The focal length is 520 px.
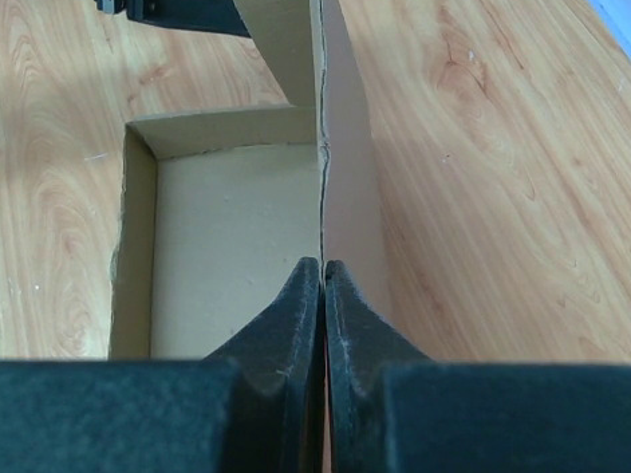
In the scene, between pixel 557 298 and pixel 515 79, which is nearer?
pixel 557 298

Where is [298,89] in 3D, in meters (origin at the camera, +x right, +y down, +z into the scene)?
(-0.012, -0.106, 0.370)

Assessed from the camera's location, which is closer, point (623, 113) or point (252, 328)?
point (252, 328)

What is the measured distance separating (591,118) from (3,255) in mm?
529

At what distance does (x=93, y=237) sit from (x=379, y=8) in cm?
34.5

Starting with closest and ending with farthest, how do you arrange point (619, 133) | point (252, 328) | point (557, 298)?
1. point (252, 328)
2. point (557, 298)
3. point (619, 133)

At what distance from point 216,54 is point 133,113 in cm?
9.8

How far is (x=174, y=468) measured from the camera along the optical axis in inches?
1.22

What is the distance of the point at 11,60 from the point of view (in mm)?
515

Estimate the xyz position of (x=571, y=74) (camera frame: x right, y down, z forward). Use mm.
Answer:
(236, -149, 464)

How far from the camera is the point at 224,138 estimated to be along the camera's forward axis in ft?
1.45

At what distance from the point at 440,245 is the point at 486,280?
4.6 centimetres

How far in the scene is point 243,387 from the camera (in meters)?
0.04

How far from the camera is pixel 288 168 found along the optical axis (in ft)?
1.45

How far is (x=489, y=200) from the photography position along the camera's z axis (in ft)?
1.43

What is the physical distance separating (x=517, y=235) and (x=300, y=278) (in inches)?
13.50

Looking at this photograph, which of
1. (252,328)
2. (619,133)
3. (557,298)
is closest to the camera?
(252,328)

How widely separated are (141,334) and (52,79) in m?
0.28

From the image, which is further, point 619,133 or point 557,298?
point 619,133

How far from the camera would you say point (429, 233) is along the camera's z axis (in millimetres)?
431

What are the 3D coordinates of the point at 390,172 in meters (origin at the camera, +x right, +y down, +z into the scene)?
(0.065, -0.056, 0.449)

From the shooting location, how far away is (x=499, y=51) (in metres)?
0.48

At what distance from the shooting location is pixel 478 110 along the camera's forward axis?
1.510ft
